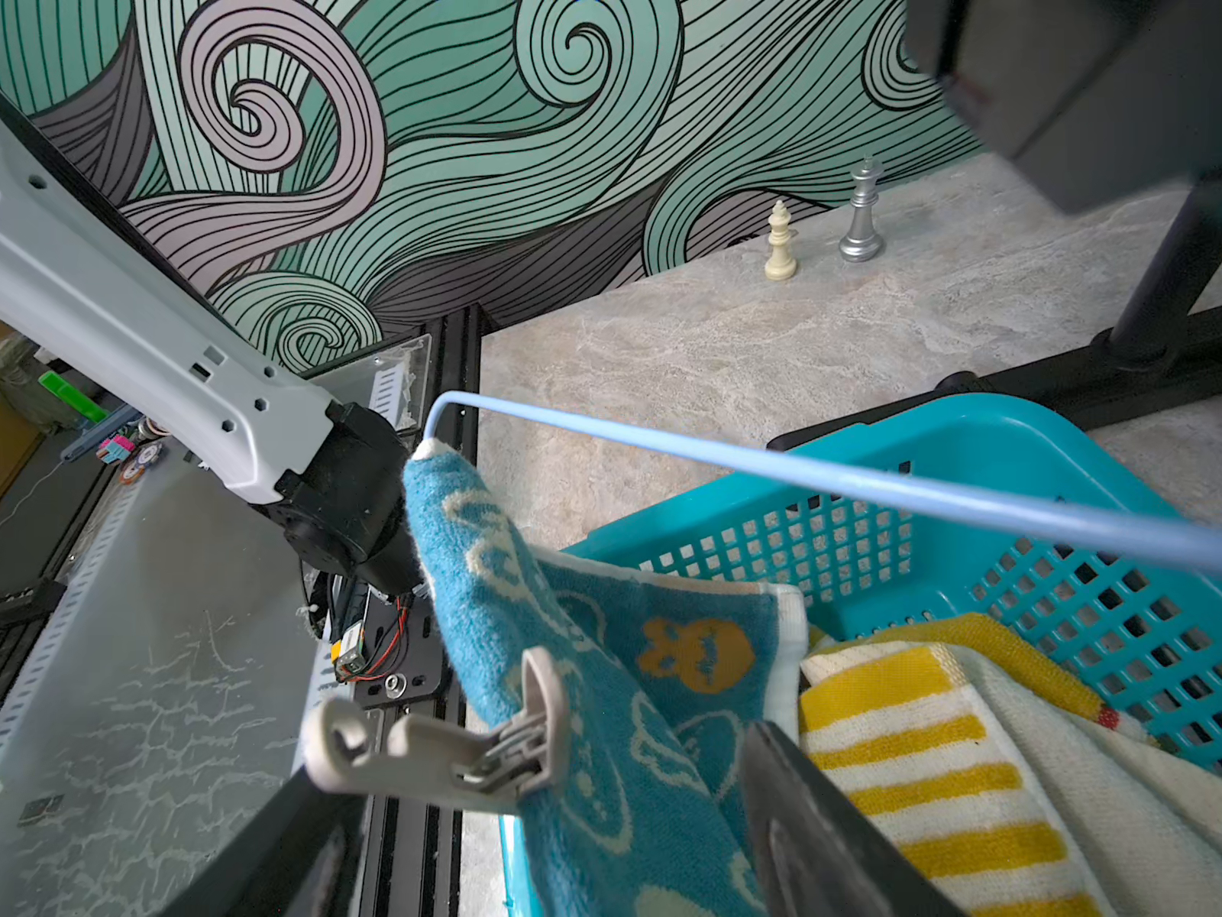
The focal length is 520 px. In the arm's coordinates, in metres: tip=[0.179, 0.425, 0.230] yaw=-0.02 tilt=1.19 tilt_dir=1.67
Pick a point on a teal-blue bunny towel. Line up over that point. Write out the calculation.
Teal-blue bunny towel: at (588, 602)
Going straight down, the gripper lands at: (677, 863)
Gap right in the image ≈ -0.015 m
Gap up in the image ≈ 0.083 m
Image right, in the arm's axes = (cos(yaw), sin(yaw)) = (cos(-0.02), sin(-0.02)) = (1.000, -0.020)
Image up, in the arm's axes = (-sin(yaw), cos(yaw)) = (0.020, 1.000)
Move = gap right * image right + gap up * image up = -0.015 * (1.000, -0.020) + 0.083 * (0.020, 1.000) = (-0.013, 0.083) m
New position = tip + move = (0.179, 0.425) + (-0.013, 0.083) = (0.166, 0.508) m
Length of the move = sqrt((-0.013)^2 + 0.083^2) = 0.084 m
Lined up before the move (within 0.02 m)? 0.084 >= 0.02, so no
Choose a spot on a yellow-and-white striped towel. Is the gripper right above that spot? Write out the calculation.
Yellow-and-white striped towel: at (921, 731)
Going straight down, the gripper lands at: (677, 863)
Gap right in the image ≈ 0.100 m
Gap up in the image ≈ 0.026 m
Image right, in the arm's axes = (cos(yaw), sin(yaw)) = (cos(-0.02), sin(-0.02)) = (1.000, -0.020)
Image up, in the arm's axes = (-sin(yaw), cos(yaw)) = (0.020, 1.000)
Move = gap right * image right + gap up * image up = 0.100 * (1.000, -0.020) + 0.026 * (0.020, 1.000) = (0.101, 0.024) m
New position = tip + move = (0.179, 0.425) + (0.101, 0.024) = (0.280, 0.449) m
Length of the move = sqrt(0.101^2 + 0.024^2) = 0.104 m
Lined up (within 0.02 m)? 0.104 >= 0.02, so no
